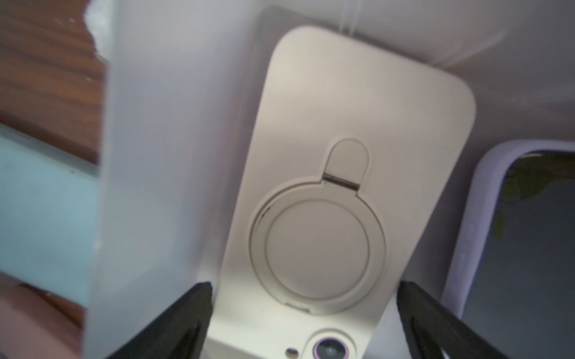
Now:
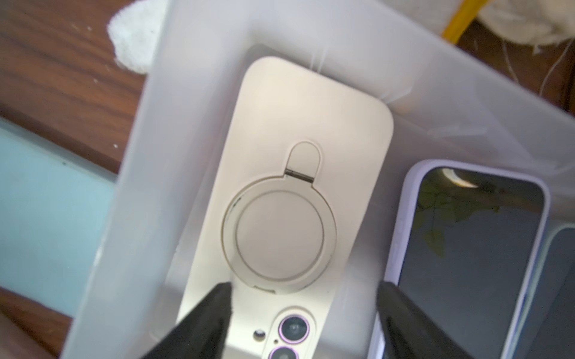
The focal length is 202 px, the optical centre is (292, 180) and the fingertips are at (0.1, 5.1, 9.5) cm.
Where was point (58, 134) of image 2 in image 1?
[67, 141]
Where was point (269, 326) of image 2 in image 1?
[302, 346]
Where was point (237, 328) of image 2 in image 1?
[266, 344]
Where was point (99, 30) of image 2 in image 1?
[80, 22]
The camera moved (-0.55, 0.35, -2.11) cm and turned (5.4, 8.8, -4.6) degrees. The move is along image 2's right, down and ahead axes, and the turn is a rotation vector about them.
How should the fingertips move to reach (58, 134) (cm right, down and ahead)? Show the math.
Match in image 1: (67, 141)
Lens distortion: small
Without the rotation = (67, 141) rotated by (-5.4, -8.8, 4.6) degrees = (-7, 132)
Parallax in x = -7 − 58 = -65 px
Pixels from centre = -7 − 292 = -299 px
Depth = (focal length × move right − pixels from centre × move ahead) / parallax = (202 × (-0.55) − (-299) × (-2.11)) / (-65) = (-111.1 − 630.89) / (-65) = -741.99 / (-65) = 11.4 cm
Right of the camera ≈ -13.3 cm
Down from the camera ≈ -2.4 cm
Offset = (right, down, depth) − fingertips = (-13.3, -2.4, 11.4) − (0.1, 5.1, 9.5) = (-13.4, -7.5, 1.9) cm
Is that point where the fingertips would close? no
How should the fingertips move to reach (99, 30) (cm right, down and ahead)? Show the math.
Match in image 1: (80, 22)
Lens distortion: small
Without the rotation = (80, 22) rotated by (-5.4, -8.8, 4.6) degrees = (39, 6)
Parallax in x = 39 − 99 = -60 px
Pixels from centre = 39 − 292 = -253 px
Depth = (focal length × move right − pixels from centre × move ahead) / parallax = (202 × (-0.55) − (-253) × (-2.11)) / (-60) = (-111.1 − 533.83) / (-60) = -644.93 / (-60) = 10.7 cm
Right of the camera ≈ -10.3 cm
Down from the camera ≈ -7.4 cm
Offset = (right, down, depth) − fingertips = (-10.3, -7.4, 10.7) − (0.1, 5.1, 9.5) = (-10.4, -12.5, 1.2) cm
Is that point where the fingertips would close? no
